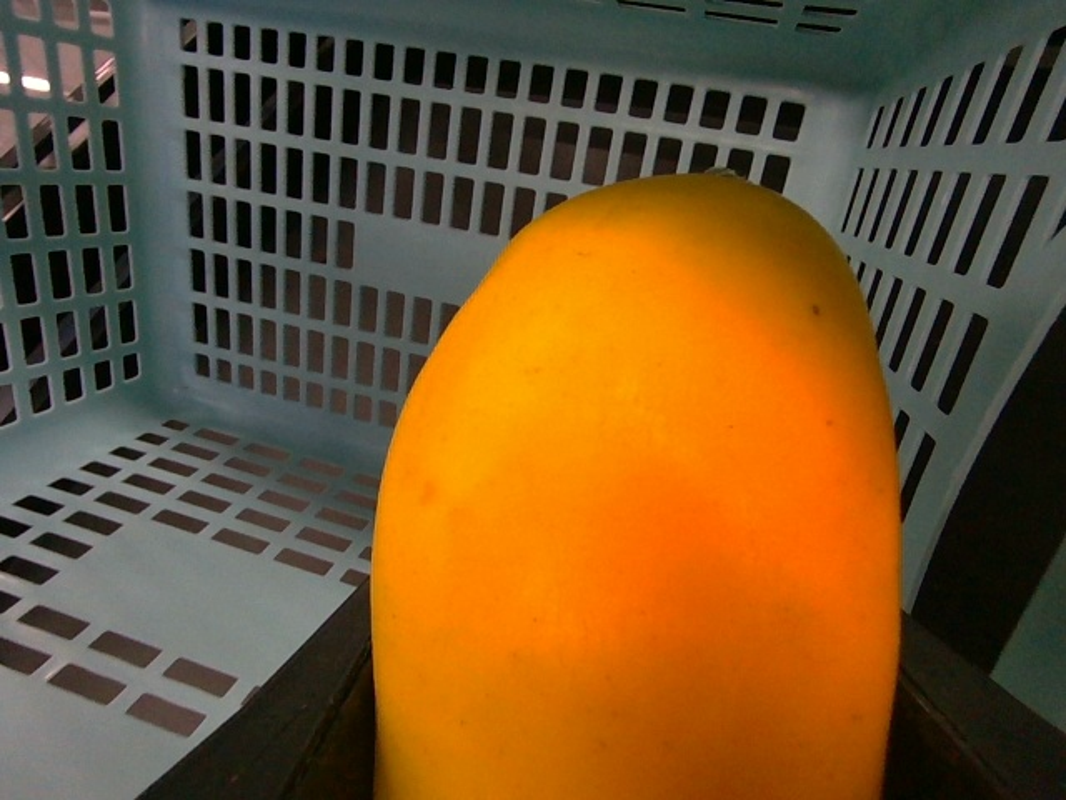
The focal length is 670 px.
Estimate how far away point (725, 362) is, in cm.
6.2
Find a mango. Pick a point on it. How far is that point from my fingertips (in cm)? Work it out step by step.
Where the fingertips would meet: pixel (585, 557), depth ≈ 10.0 cm
Mango: pixel (642, 502), depth ≈ 6.1 cm
Ahead = object depth - fingertip depth = 6.1 - 10.0 = -3.9 cm
Right of the fingertips ≈ 0.2 cm
Down from the fingertips ≈ -1.4 cm
Straight-line distance = sqrt(ahead^2 + right^2 + down^2) = sqrt((-3.9)^2 + 0.2^2 + (-1.4)^2) = 4.1 cm
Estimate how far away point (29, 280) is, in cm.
30.2
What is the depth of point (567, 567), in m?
0.061
